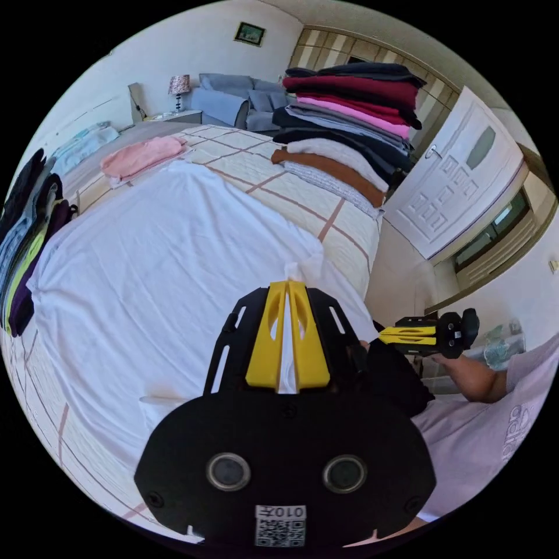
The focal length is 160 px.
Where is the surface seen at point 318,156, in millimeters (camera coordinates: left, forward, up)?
(-101, 358, 349)

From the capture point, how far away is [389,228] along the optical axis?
1671 mm

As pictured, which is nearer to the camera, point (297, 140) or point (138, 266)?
point (138, 266)

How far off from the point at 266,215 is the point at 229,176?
0.183m

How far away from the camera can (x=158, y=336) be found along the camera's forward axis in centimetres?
16.6

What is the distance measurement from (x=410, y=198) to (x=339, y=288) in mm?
1939

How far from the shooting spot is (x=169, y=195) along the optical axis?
0.918ft

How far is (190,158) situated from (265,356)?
58.8cm

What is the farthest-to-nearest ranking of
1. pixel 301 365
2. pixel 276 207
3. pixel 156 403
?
1. pixel 276 207
2. pixel 156 403
3. pixel 301 365

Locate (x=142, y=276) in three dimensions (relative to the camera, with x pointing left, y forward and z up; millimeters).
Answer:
(209, 193, 13)

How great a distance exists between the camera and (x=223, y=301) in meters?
0.209

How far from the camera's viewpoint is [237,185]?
339mm

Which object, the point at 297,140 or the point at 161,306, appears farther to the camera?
the point at 297,140

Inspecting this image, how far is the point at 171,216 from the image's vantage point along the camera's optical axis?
0.837 feet

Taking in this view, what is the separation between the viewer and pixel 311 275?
0.250 metres

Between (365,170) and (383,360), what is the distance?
1.537ft

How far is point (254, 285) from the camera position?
0.231 meters

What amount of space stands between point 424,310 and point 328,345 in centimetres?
185.9

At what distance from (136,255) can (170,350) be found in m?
0.170

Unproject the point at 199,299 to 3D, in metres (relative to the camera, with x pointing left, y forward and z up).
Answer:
(0.110, 0.202, -0.018)

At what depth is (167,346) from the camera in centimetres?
16.4

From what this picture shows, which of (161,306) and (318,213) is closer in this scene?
(161,306)

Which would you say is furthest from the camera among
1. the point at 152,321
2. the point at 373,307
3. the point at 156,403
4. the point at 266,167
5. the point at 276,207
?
the point at 373,307
